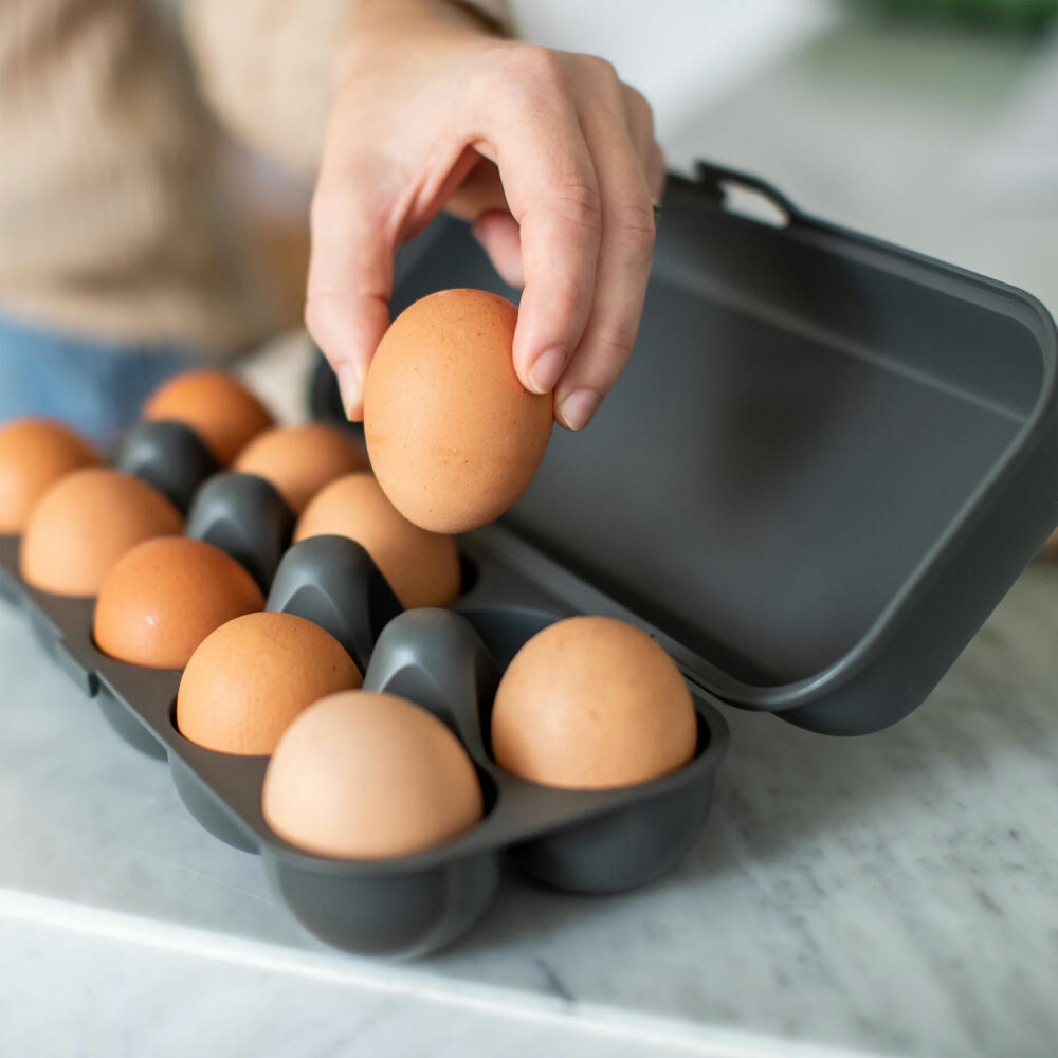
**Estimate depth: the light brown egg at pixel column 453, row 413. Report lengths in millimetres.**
378 mm

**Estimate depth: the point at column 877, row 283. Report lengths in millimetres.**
427 mm

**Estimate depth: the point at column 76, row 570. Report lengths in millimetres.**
441 mm

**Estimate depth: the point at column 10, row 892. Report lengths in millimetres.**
382 mm

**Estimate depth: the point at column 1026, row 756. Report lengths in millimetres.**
422 mm

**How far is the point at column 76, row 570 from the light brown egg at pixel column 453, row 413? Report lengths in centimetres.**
12.6 cm

